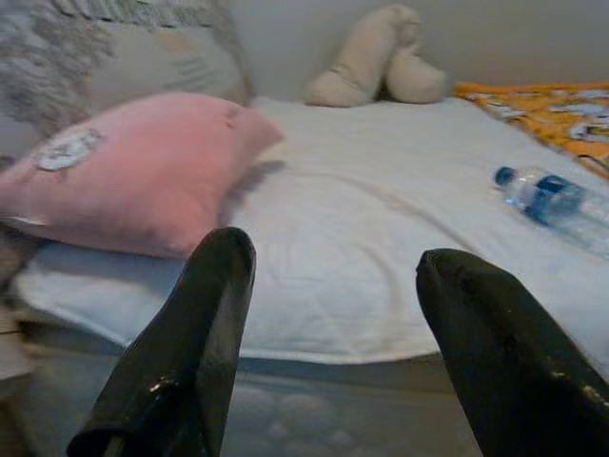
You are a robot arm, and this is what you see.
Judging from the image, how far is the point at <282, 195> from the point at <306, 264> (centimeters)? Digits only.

19.4

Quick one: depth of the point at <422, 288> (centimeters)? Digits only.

10.3

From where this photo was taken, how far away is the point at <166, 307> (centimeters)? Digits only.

6.9

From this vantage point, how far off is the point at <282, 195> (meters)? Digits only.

0.623

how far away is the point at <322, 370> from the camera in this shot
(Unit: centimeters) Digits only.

41.1

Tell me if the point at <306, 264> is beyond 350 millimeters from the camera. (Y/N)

Y

